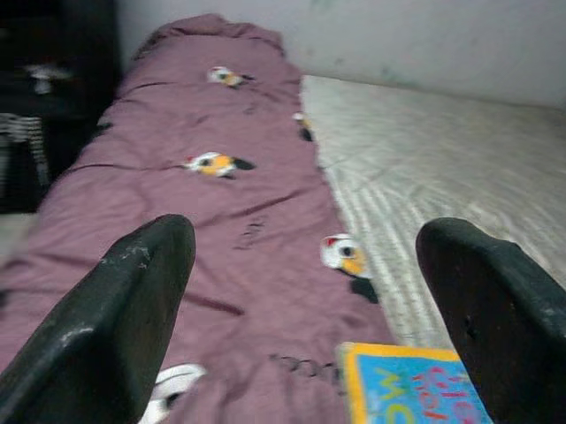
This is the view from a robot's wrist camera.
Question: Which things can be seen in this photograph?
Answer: In view are a printed purple cloth, a pale grey textured surface, a brightly coloured flat item with lettering, a pale wall, dark objects at the left and two black gripper fingers.

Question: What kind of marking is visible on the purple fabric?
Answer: It bears scattered cartoon-like figures in white, black and orange-yellow, along with small dark lettering.

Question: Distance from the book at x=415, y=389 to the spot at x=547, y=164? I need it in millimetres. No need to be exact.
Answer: 966 millimeters

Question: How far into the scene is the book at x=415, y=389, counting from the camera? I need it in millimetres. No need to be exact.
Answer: 397 millimeters

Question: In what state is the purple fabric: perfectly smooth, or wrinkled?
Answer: Wrinkled and spread out

